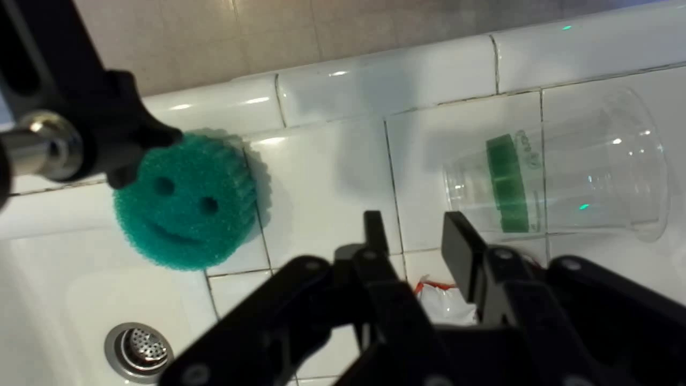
From the viewpoint of this shot, is the green smiling sponge at column 185, row 203 under 60 centimetres away? Answer in JSON. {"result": true}
Which is farther away in this picture, the spot at pixel column 401, row 284 or the spot at pixel column 491, row 235? Answer in JSON. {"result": "spot at pixel column 491, row 235"}
Relative to the camera, is the spot at pixel column 426, row 31 nearer than the spot at pixel column 316, row 87? Answer in JSON. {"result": false}
Is the gap between the camera and the red-edged wrapper at column 446, row 302 smaller than 80 centimetres? Answer in JSON. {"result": true}
What is the distance between the camera and the spot at pixel column 549, row 184 (cm)? Answer in JSON. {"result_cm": 29.5}
Which is further into the scene, the spot at pixel column 174, row 320 or the spot at pixel column 154, row 191? Answer in JSON. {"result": "spot at pixel column 174, row 320"}
